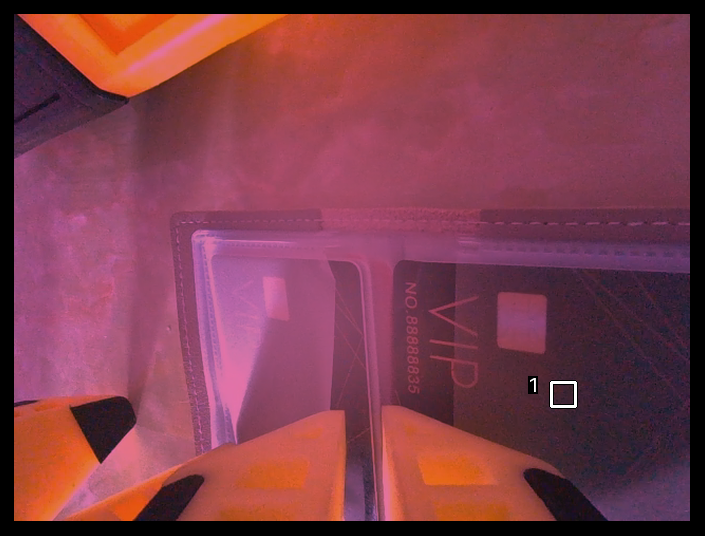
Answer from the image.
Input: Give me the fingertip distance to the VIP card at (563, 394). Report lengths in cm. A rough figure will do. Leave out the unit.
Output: 4
